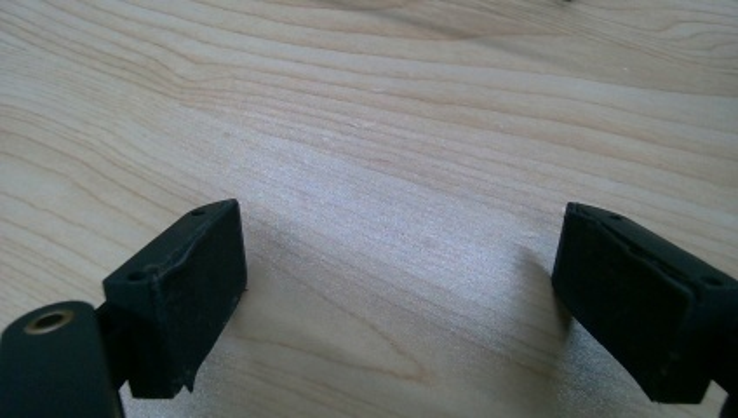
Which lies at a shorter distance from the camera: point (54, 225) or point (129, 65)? point (54, 225)
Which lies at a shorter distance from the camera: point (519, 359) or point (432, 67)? point (519, 359)
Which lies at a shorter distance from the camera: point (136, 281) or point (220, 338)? point (136, 281)
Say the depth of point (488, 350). about 0.094 meters
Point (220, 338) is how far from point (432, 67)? about 0.112 meters
